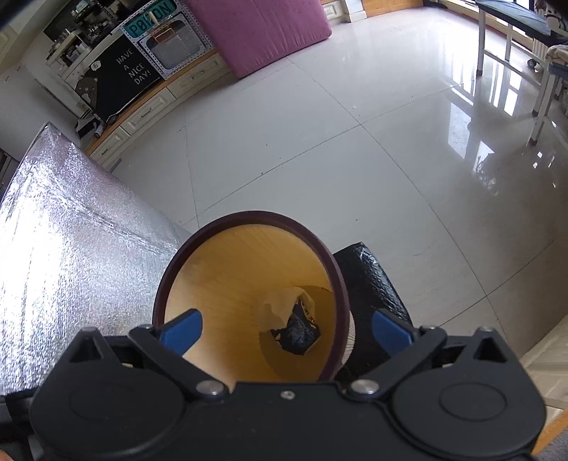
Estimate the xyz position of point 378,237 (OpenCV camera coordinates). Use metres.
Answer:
(0.277, -0.026, 0.793)

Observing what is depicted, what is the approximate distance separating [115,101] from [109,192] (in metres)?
1.745

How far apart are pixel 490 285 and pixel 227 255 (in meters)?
0.727

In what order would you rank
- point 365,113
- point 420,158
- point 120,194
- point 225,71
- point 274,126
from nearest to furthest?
point 120,194
point 420,158
point 365,113
point 274,126
point 225,71

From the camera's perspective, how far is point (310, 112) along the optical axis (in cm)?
112.1

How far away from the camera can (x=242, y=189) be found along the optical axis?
1.073m

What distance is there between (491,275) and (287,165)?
33.37 inches

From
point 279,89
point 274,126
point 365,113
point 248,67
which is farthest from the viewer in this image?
point 248,67

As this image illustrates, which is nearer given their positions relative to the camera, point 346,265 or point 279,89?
point 346,265

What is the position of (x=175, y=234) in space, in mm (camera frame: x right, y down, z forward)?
(-280, -26, 605)

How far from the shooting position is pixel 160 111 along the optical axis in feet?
5.444

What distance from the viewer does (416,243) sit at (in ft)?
2.431

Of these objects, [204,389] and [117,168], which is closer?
[204,389]

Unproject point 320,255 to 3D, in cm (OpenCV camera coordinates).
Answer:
(3.1, 1.0, 26.5)

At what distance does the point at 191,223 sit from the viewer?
43.53 inches

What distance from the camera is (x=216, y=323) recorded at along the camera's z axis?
405 mm

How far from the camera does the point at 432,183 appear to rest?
79.3 cm

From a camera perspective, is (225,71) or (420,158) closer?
(420,158)

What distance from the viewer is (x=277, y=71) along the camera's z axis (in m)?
1.393

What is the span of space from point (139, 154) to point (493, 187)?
2.058 m

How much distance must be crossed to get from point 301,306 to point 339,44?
66.37 inches

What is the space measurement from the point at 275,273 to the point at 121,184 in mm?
398

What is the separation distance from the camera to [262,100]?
1.301 meters
